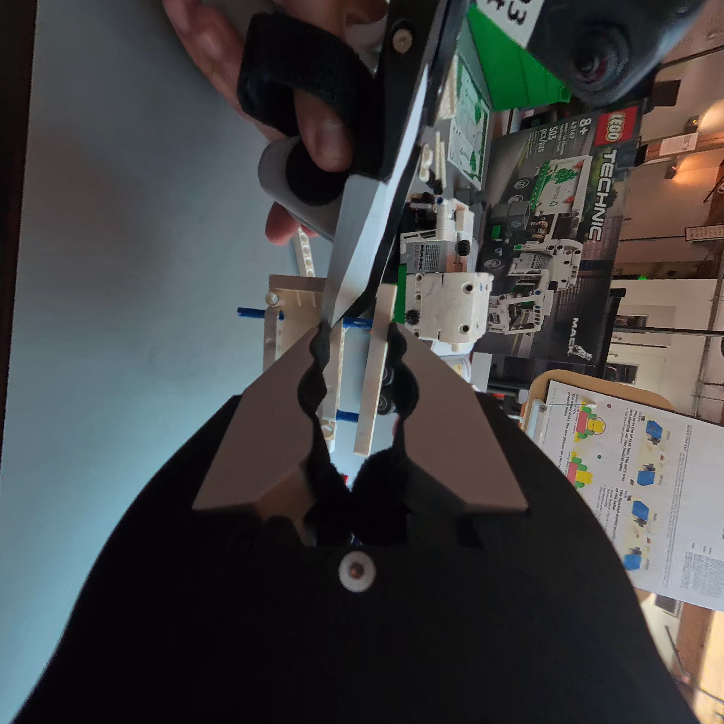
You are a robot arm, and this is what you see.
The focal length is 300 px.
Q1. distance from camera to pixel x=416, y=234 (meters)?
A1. around 0.247 m

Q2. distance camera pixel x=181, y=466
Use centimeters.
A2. around 7.2 cm

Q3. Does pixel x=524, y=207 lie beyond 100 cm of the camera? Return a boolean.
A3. false

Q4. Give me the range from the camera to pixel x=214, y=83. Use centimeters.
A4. around 13.7 cm

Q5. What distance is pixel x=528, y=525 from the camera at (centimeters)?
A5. around 6.0 cm

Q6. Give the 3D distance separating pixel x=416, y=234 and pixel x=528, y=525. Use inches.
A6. around 9.1 in

